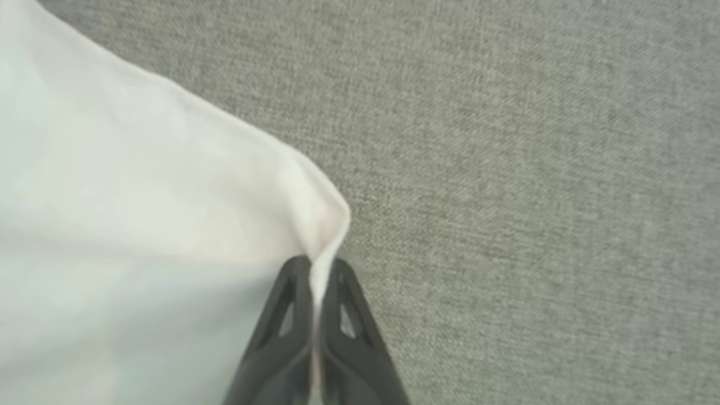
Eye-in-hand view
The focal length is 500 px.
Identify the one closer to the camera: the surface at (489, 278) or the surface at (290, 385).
When the surface at (489, 278) and the surface at (290, 385) are compared by distance to the camera, the closer is the surface at (290, 385).
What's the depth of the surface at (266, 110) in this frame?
The surface at (266, 110) lies at roughly 11.3 cm from the camera.
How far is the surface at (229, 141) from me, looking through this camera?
The distance between the lens and the surface at (229, 141) is 10.4 cm.
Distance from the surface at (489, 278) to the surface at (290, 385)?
From the surface at (290, 385) to the surface at (489, 278) it is 6.1 cm.
